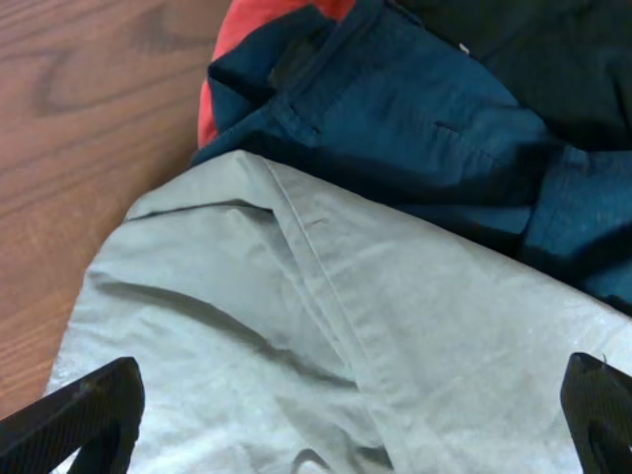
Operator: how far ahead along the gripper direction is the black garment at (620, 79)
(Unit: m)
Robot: 0.271 m
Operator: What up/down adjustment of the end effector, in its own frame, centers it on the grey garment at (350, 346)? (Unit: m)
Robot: 0.074 m down
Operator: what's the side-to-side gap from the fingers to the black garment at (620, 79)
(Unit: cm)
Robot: 20.4 cm right
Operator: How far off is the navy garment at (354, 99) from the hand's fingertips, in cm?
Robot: 21.0 cm
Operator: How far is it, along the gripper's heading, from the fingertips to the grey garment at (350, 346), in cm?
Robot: 10.7 cm
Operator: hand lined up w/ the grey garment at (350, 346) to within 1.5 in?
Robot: No
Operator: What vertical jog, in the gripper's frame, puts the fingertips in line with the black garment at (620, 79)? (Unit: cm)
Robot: 4.5 cm up
